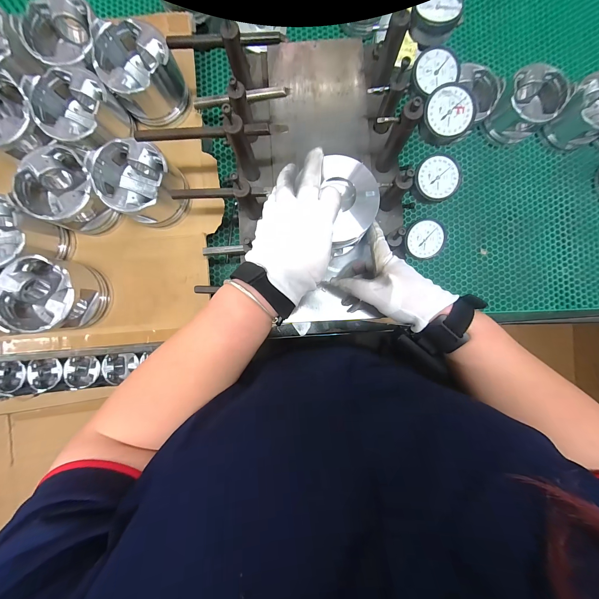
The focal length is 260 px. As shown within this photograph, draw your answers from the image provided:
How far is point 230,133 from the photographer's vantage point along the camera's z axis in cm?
29.1

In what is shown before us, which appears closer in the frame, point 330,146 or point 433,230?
point 433,230

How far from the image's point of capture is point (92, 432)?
214 mm

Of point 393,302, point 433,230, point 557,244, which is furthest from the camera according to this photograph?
point 557,244

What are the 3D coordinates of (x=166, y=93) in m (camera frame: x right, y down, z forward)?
(-0.197, -0.304, 0.377)

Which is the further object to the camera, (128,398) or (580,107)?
(580,107)

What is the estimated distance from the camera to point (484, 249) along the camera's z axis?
1.736 feet

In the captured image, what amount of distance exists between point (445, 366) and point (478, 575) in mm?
209

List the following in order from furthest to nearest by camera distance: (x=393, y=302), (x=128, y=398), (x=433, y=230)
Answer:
(x=433, y=230)
(x=393, y=302)
(x=128, y=398)

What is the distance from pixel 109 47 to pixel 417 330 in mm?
566

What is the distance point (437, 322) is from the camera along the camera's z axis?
0.876ft

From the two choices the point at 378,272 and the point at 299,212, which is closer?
the point at 299,212

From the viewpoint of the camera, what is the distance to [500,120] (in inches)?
19.31

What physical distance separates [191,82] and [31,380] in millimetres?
917

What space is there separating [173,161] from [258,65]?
20.5 cm

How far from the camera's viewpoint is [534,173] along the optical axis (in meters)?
0.542

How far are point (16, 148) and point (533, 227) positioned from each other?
92.1 cm

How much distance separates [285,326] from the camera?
0.509 metres

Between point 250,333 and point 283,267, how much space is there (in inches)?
2.76

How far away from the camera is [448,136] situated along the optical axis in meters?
0.283

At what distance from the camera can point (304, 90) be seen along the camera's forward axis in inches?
15.44

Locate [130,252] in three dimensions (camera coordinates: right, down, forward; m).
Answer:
(-0.277, -0.077, 0.418)

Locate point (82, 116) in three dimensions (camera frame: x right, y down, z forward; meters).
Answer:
(-0.337, -0.284, 0.395)
